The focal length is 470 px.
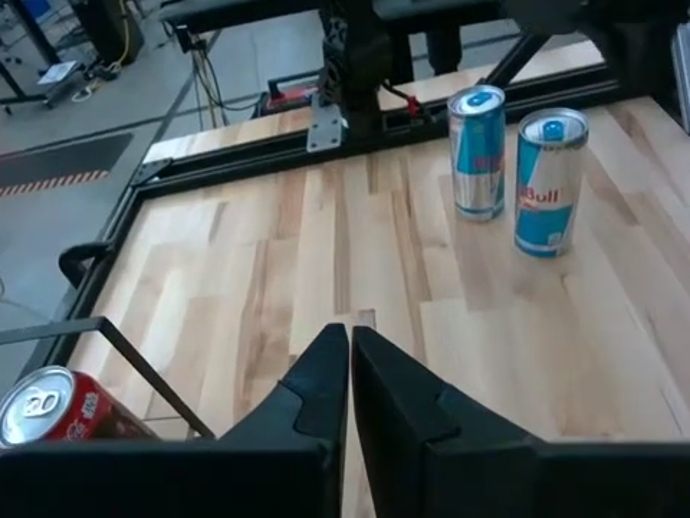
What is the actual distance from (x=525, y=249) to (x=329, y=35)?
0.340 meters

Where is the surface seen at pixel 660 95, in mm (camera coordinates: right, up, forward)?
(387, 201, 605)

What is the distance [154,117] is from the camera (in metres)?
3.113

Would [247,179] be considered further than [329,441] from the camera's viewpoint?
Yes

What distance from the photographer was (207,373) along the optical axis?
0.462m

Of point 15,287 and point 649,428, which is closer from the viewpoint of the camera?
point 649,428

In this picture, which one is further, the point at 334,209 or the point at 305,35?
the point at 305,35

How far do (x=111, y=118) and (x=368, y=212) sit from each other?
3326 millimetres

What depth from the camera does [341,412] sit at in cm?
6.6

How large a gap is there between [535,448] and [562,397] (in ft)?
1.254

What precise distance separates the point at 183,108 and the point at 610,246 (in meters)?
3.149

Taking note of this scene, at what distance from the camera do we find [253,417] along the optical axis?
6.3 centimetres

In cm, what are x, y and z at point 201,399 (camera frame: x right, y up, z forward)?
(-14.0, -13.6, 44.1)

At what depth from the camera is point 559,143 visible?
385mm

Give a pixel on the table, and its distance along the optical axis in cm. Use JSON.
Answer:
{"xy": [272, 274], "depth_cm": 54.3}

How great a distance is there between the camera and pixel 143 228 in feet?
2.192

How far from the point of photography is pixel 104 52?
13.206ft

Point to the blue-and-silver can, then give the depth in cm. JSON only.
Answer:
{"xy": [549, 183], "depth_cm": 41.1}

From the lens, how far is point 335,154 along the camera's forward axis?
0.675 m
